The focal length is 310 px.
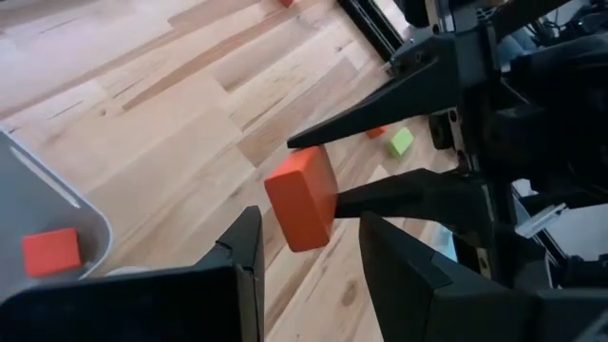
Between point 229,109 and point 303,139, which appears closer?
point 303,139

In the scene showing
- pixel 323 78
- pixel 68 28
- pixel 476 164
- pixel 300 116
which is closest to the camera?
pixel 476 164

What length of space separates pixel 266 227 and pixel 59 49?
0.904 ft

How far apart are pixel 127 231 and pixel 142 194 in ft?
0.122

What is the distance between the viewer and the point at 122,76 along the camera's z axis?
0.323m

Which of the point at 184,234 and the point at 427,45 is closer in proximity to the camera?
the point at 427,45

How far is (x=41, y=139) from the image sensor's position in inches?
10.58

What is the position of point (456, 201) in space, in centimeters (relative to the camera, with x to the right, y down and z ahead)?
(7.1, 1.3, 14.4)

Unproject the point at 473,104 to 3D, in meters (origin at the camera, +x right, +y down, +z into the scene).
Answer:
(0.083, -0.034, 0.151)

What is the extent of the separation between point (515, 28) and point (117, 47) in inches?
14.23

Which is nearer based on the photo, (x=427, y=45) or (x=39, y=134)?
(x=427, y=45)

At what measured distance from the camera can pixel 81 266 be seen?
0.241 metres

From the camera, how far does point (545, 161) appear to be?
0.440 ft

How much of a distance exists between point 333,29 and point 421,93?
465 mm

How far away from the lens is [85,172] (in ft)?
0.915

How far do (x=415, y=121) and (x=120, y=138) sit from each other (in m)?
0.504

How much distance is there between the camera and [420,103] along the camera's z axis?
14.1 cm

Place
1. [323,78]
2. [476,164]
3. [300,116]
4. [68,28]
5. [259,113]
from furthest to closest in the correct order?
1. [323,78]
2. [300,116]
3. [259,113]
4. [68,28]
5. [476,164]

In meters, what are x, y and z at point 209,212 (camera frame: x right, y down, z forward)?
(-0.104, 0.041, 0.330)

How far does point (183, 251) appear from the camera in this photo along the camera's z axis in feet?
0.998

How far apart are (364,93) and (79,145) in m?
0.421

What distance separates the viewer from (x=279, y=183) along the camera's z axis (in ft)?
0.392

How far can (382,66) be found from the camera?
59.9cm
